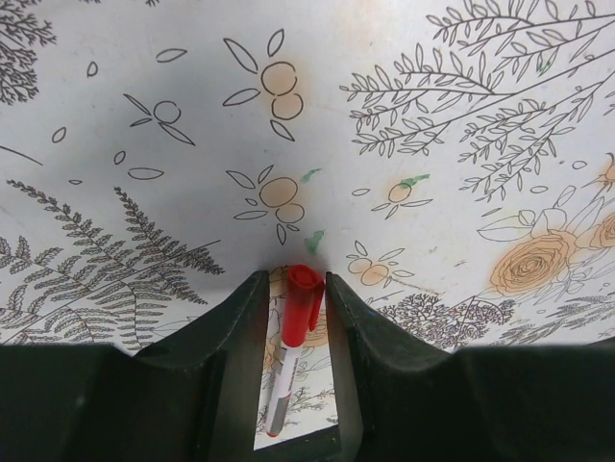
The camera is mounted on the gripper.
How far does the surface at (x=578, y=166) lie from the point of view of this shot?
13.9 centimetres
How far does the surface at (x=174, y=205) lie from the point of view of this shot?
12.1 centimetres
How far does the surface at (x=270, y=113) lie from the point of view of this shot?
10.6 centimetres
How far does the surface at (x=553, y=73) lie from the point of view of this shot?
11.2 centimetres
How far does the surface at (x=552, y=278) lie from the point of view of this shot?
18.5 centimetres
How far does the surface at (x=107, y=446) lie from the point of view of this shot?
3.5 centimetres
